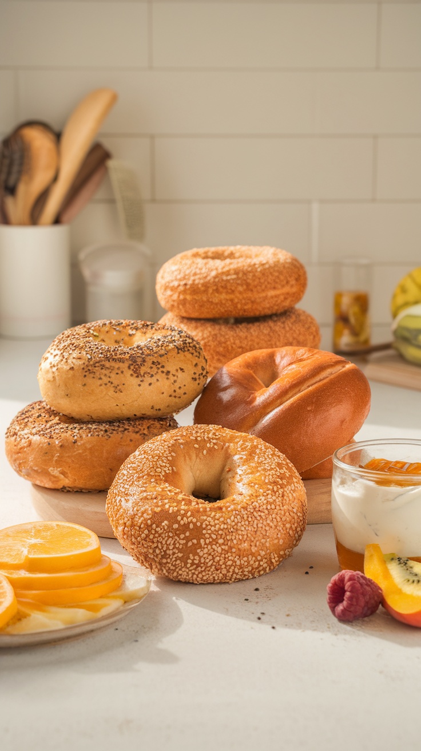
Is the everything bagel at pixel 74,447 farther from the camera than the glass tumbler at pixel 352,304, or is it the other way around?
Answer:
The glass tumbler, it's more distant.
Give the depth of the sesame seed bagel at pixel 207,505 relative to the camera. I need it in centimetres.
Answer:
It's about 68.5 centimetres away.
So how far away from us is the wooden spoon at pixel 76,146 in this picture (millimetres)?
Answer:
1278 millimetres from the camera.
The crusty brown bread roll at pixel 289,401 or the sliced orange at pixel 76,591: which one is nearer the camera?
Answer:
The sliced orange is in front.
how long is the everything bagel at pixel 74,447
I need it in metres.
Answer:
It's 0.104 metres long.
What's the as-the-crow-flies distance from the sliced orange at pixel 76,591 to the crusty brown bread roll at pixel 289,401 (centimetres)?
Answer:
Around 20.0 centimetres, point to point.
